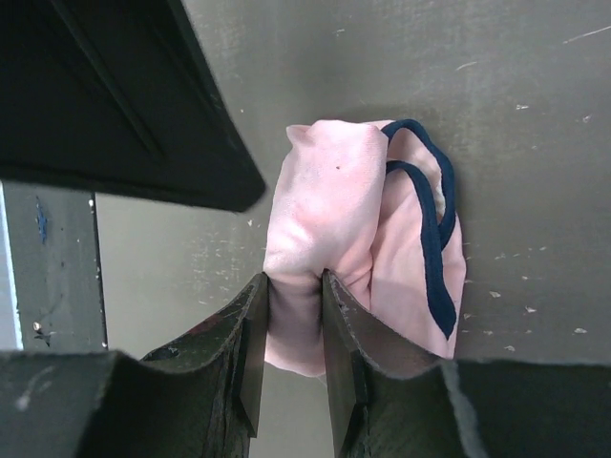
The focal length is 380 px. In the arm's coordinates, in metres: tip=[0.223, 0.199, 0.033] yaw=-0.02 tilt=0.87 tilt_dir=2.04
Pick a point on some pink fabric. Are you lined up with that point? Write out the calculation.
Pink fabric: at (348, 219)
Where the gripper would land if lowered straight down: (296, 282)
Gap right in the image ≈ 0.022 m
Gap up in the image ≈ 0.026 m
Image right, in the arm's axes = (cos(yaw), sin(yaw)) = (cos(-0.02), sin(-0.02)) = (1.000, -0.020)
Image up, in the arm's axes = (-sin(yaw), cos(yaw)) = (0.020, 1.000)
Move = gap right × image right + gap up × image up = 0.022 × (1.000, -0.020) + 0.026 × (0.020, 1.000) = (0.023, 0.026) m
New position = tip + move = (0.223, 0.199) + (0.023, 0.026) = (0.246, 0.225) m
Distance to move = √(0.023² + 0.026²) = 0.035 m
Lined up (within 0.02 m)? 0.035 ≥ 0.02, so no
